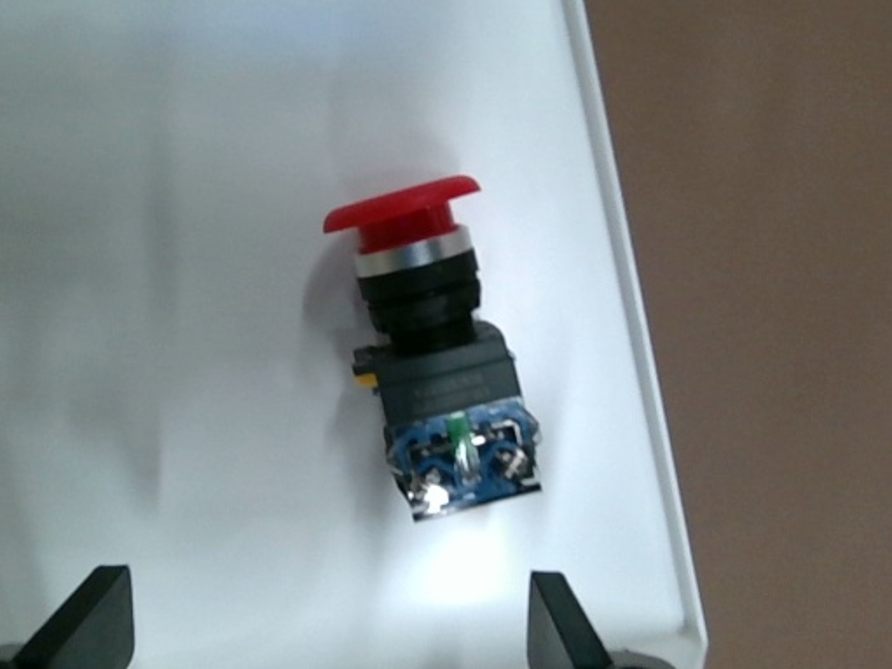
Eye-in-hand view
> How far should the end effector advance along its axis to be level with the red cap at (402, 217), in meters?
Approximately 0.011 m.
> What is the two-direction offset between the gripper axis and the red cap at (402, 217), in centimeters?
1.6 cm right / 8.9 cm up.
